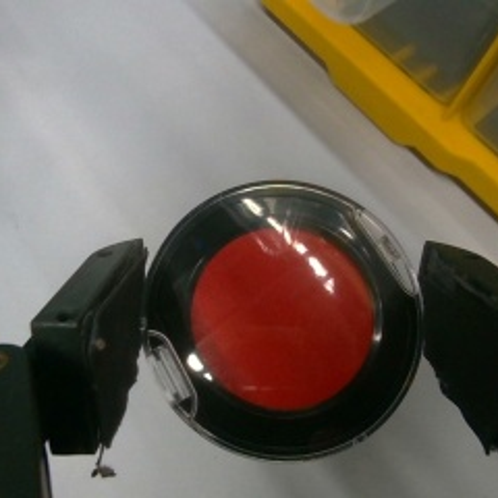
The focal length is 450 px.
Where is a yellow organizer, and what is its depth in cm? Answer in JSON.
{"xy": [428, 119], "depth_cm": 20.5}
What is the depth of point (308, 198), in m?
0.089
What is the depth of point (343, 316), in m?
0.082
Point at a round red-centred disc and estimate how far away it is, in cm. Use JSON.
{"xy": [283, 306], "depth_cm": 8.3}
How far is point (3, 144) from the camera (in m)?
0.230
